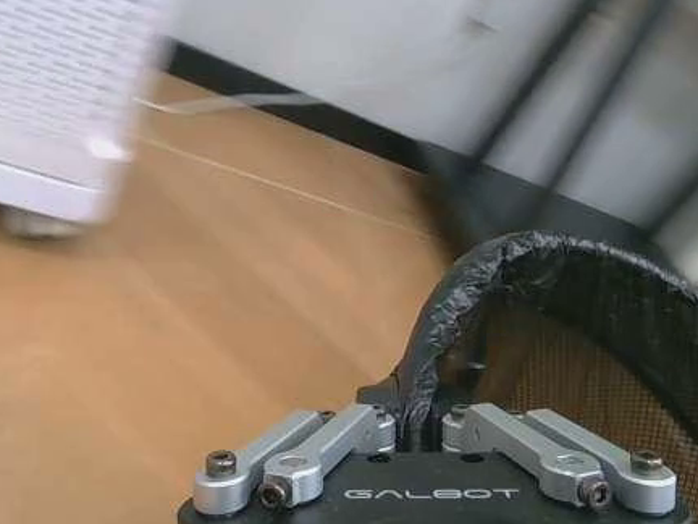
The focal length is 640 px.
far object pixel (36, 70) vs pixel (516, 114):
Pixel (516, 114)
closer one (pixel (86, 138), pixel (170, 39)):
Pixel (86, 138)
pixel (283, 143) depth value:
1106mm
